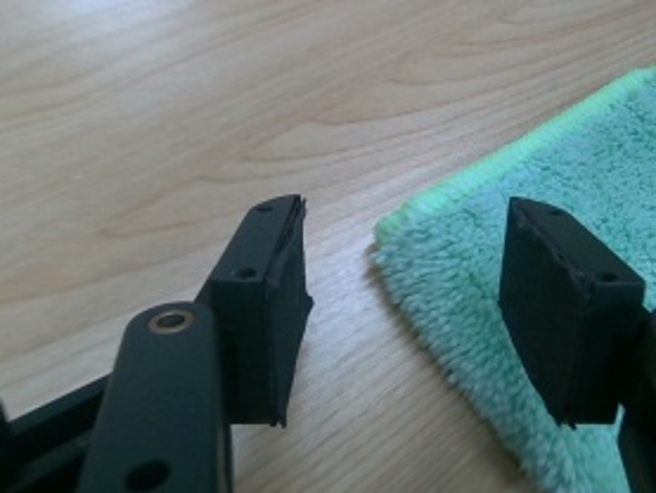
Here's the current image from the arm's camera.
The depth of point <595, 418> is 7.3 centimeters.
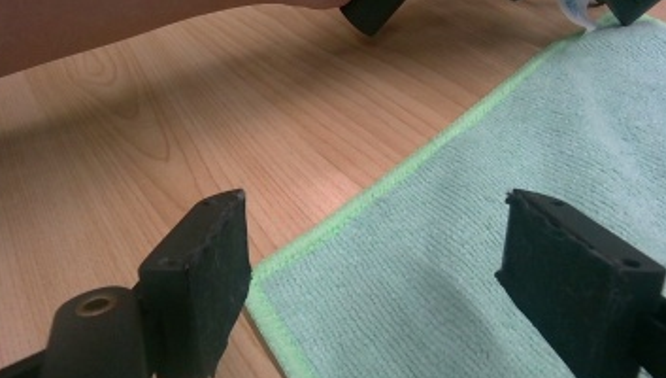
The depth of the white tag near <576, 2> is 19.9 centimeters.
